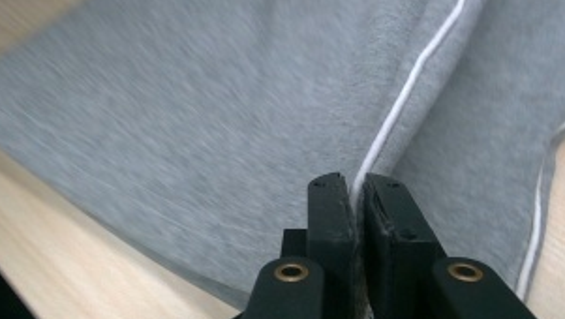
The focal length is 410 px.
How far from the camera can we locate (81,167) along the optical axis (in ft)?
0.595

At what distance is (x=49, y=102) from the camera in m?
0.201

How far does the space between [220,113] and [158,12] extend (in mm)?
76

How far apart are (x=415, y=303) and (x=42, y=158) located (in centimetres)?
17.4

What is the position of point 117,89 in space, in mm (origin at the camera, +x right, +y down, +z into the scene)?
(-77, -33, 200)

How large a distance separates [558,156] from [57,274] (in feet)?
0.658

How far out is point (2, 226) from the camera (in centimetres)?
17.3

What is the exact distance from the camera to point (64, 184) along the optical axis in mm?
178

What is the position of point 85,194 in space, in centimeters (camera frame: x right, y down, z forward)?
(-8.1, 1.5, 17.5)

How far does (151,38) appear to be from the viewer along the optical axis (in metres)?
0.214

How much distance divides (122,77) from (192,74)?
34mm

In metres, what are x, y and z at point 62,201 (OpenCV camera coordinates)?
(-0.090, 0.018, 0.175)

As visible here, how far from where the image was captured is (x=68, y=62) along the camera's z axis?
0.212m

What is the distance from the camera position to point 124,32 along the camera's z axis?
0.218 metres

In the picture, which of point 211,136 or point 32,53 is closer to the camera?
point 211,136

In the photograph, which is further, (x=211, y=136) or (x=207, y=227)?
(x=211, y=136)

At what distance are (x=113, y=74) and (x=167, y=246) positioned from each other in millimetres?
96

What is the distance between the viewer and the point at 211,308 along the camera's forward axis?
138 millimetres

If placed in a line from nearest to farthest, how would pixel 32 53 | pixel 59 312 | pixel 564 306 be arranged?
pixel 564 306
pixel 59 312
pixel 32 53

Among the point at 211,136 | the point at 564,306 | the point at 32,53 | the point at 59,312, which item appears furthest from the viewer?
the point at 32,53

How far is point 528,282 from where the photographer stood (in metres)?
0.133

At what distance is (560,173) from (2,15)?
0.934ft

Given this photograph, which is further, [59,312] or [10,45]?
[10,45]
